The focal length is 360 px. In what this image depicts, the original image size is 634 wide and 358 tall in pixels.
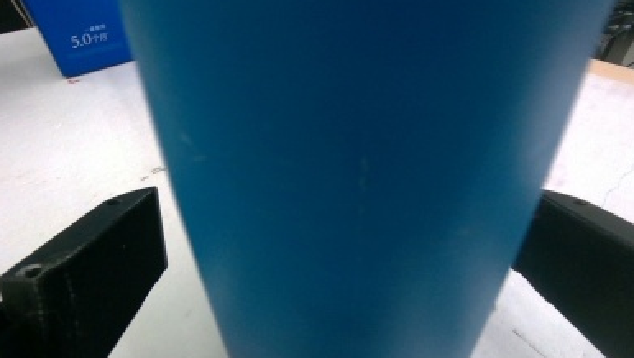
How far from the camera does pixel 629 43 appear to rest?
1169mm

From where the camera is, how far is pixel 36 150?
24.4 cm

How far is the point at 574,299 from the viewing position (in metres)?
0.080

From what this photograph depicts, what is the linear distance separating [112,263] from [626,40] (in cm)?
155.7

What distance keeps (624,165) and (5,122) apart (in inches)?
17.21

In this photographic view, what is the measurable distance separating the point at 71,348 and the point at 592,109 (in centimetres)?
33.0

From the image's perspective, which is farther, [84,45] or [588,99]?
[84,45]

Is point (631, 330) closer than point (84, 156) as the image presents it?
Yes

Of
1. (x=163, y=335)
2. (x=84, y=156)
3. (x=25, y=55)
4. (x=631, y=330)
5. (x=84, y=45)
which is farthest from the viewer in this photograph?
(x=25, y=55)

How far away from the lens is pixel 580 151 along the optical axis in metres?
0.228

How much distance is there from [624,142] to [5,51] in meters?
0.594

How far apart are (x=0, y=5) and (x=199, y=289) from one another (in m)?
1.696

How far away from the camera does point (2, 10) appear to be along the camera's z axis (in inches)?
49.73

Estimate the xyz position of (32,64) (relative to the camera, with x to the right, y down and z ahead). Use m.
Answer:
(-0.301, -0.121, 0.363)

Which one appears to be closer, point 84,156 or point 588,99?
point 84,156

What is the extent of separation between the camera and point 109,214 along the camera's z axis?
76mm

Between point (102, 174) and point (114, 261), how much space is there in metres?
0.177

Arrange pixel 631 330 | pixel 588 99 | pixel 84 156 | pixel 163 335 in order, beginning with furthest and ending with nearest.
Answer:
pixel 588 99 → pixel 84 156 → pixel 163 335 → pixel 631 330

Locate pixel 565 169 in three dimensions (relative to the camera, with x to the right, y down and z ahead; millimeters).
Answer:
(147, -5, 215)

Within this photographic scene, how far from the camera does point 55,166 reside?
229mm

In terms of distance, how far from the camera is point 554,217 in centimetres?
8.3

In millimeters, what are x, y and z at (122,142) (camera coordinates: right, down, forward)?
(-139, -26, 249)

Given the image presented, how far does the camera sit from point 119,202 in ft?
0.271
